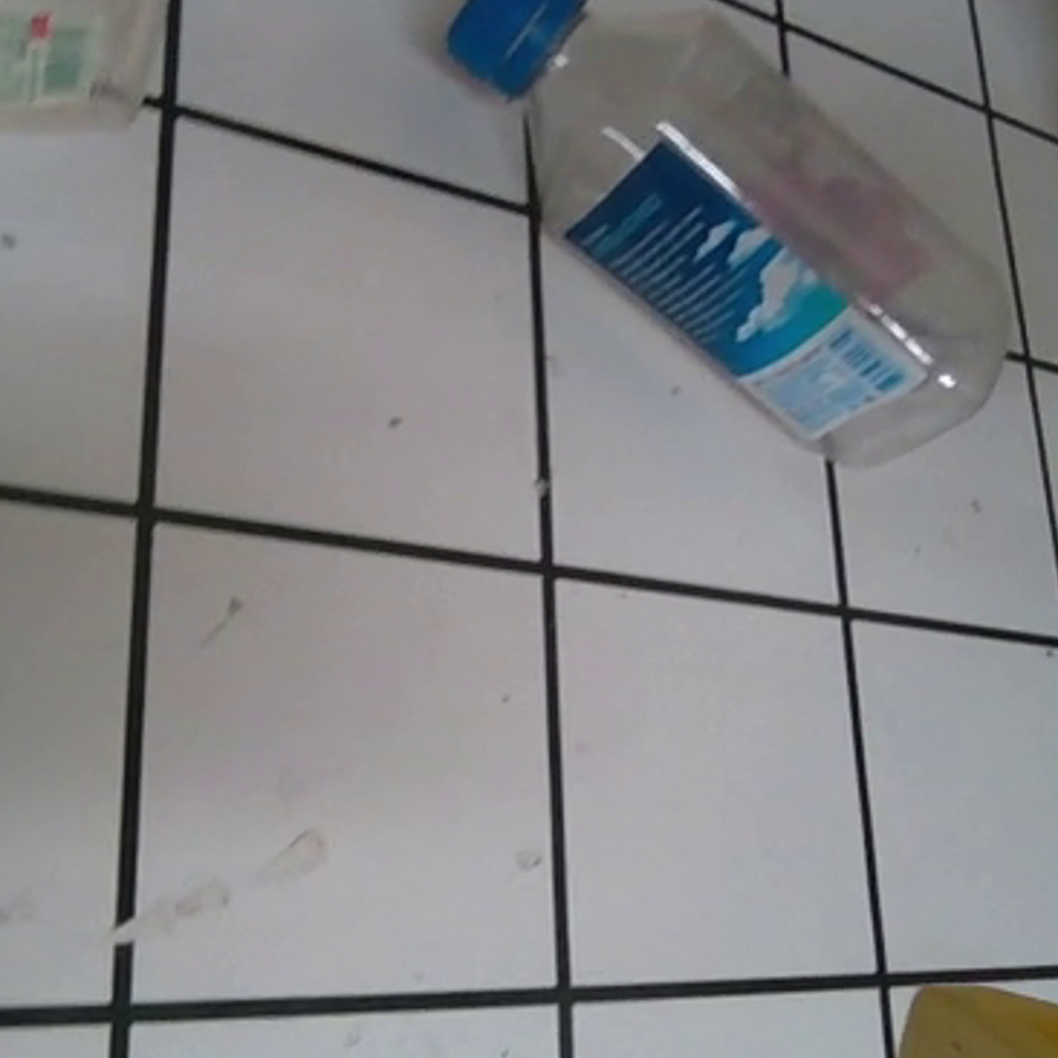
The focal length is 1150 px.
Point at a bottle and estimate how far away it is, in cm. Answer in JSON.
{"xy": [695, 174], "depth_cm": 26.4}
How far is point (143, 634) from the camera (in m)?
0.23
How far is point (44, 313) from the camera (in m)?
0.24
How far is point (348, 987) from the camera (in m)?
0.24
